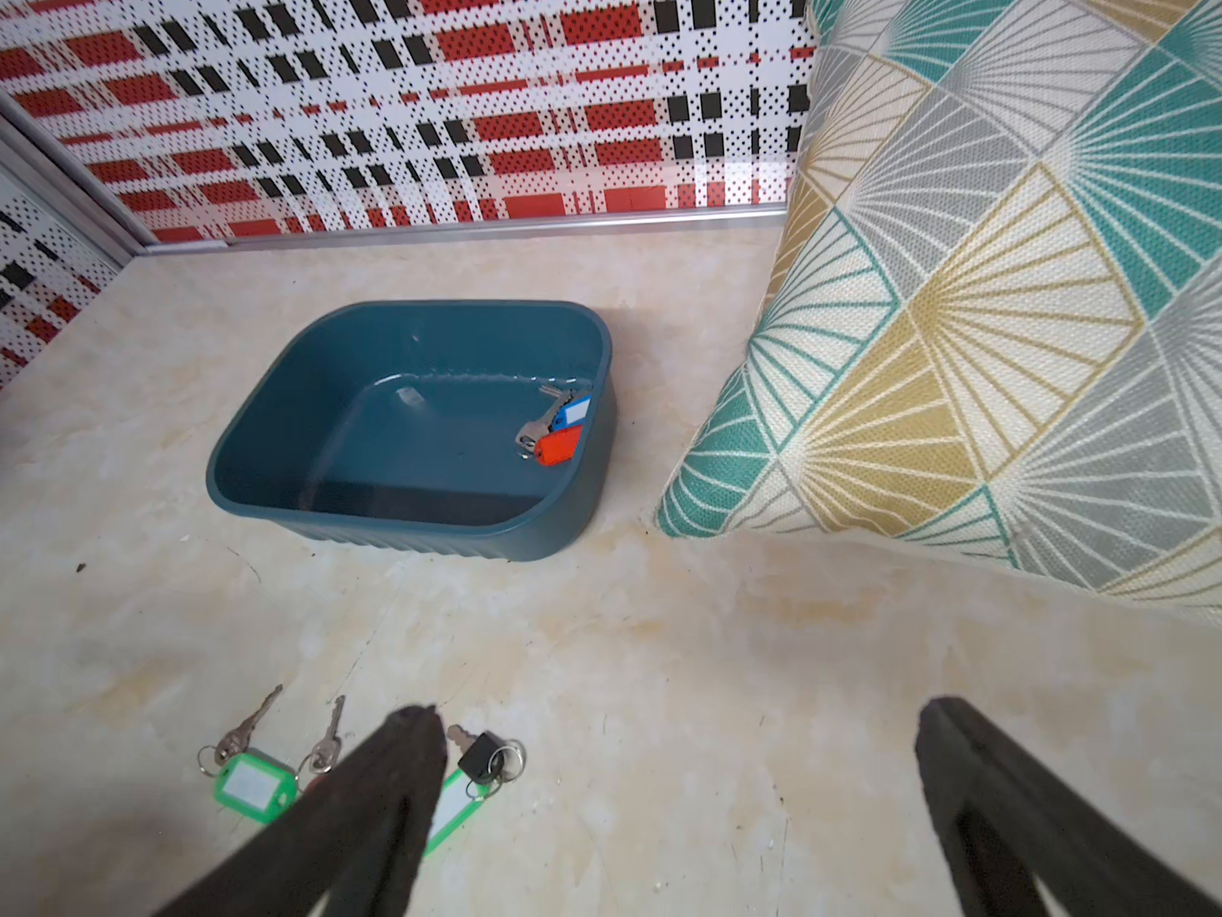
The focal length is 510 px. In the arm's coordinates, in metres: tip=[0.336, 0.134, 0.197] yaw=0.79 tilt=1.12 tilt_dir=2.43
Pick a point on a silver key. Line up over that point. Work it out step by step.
Silver key: pixel (235, 743)
Going straight down, the gripper lands at: (733, 823)
Offset right in the image ≈ -0.278 m
Offset up in the image ≈ 0.035 m
Image right, in the arm's axes = (cos(yaw), sin(yaw)) = (cos(0.79), sin(0.79)) = (0.704, 0.710)
Image up, in the arm's axes = (-sin(yaw), cos(yaw)) = (-0.710, 0.704)
Move = offset right × image right + offset up × image up = -0.278 × (0.704, 0.710) + 0.035 × (-0.710, 0.704) = (-0.221, -0.173) m
Target = tip + move = (0.336, 0.134) + (-0.221, -0.173) = (0.115, -0.039) m
Length of the move = √((-0.221)² + (-0.173)²) = 0.281 m
Lined up to begin with (within 0.02 m)? 0.281 ≥ 0.02, so no
